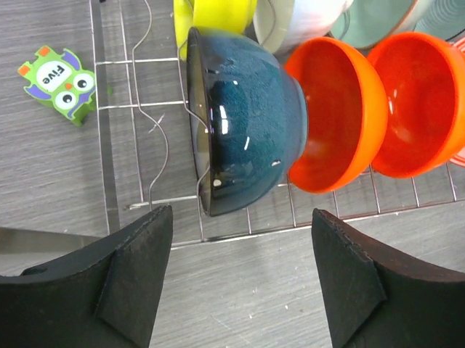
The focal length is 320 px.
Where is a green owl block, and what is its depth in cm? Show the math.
Pixel: (63, 88)
Edges: (34, 60), (94, 109)
Apparent size = sqrt((94 - 34)**2 + (109 - 60)**2) = 77 px
Physical size ~ 6.7 cm
Distance = focal length * physical size / apparent size = 320 * 6.7 / 77 = 27.8 cm
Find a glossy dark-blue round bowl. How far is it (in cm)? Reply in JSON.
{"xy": [247, 103], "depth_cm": 16.3}
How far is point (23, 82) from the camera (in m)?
0.29
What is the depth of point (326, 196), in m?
0.32
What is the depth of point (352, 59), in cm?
19.1
